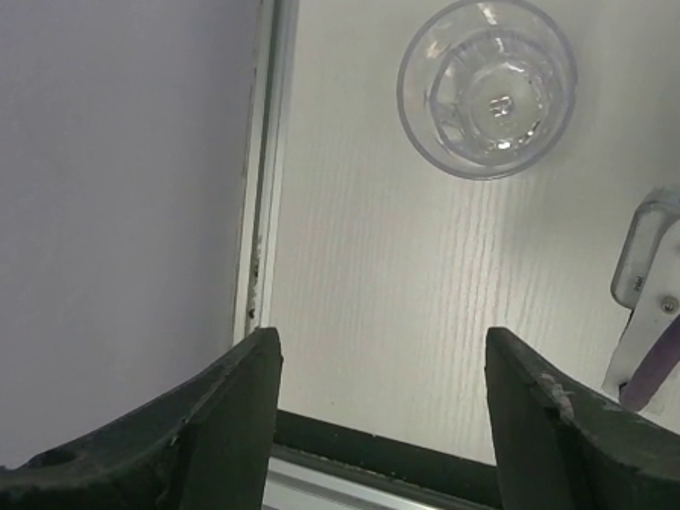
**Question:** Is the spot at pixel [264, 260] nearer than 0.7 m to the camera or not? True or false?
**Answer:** True

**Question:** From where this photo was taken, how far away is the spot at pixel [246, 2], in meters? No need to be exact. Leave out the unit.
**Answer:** 0.42

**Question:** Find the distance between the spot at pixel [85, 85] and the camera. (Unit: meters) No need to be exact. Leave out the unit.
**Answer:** 0.32

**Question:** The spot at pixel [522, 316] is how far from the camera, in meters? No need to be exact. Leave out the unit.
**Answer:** 0.36

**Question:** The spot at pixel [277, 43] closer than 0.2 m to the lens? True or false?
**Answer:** False

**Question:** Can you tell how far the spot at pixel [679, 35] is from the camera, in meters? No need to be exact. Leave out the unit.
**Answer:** 0.31

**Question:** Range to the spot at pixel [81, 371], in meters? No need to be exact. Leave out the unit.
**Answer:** 0.36

